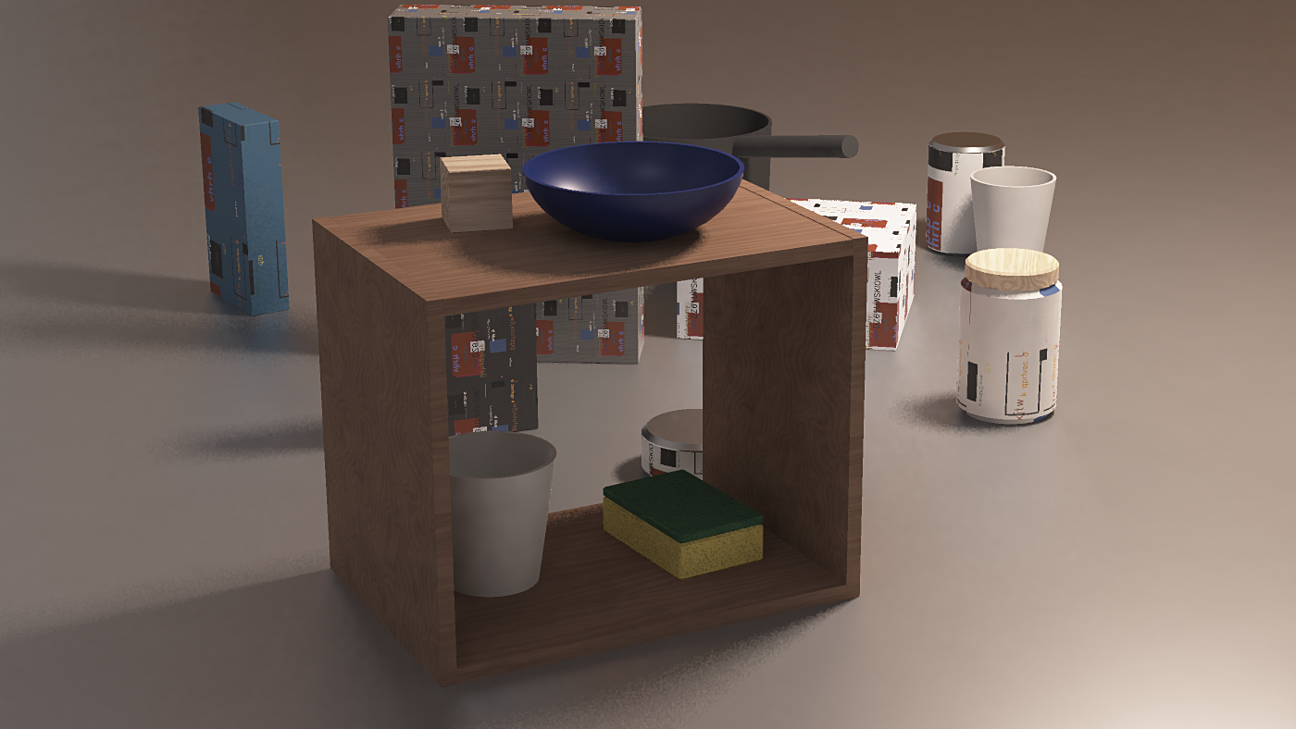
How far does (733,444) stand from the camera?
1.71m

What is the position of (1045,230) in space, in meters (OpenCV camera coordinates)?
(0.376, -0.127, 2.282)

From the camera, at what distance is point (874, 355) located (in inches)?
81.72

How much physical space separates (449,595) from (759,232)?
30.3 centimetres

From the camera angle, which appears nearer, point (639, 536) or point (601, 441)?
point (639, 536)

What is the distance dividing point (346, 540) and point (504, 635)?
14.8 centimetres

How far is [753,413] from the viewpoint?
1676 mm

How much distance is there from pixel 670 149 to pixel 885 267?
0.52 meters

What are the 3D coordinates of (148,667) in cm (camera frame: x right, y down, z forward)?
(-31.2, 18.9, 150.5)

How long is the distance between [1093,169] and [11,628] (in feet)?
4.92

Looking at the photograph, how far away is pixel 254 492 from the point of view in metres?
1.78

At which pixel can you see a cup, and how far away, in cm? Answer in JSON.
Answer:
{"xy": [499, 510], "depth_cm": 154.8}

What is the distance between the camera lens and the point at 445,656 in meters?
1.47

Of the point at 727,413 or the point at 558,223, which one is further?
the point at 727,413

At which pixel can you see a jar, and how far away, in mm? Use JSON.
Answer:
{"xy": [1009, 336], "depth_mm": 1882}

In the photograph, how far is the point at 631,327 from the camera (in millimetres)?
2047

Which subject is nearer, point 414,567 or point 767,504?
point 414,567

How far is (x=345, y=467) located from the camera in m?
1.58

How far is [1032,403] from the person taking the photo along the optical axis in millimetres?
1903
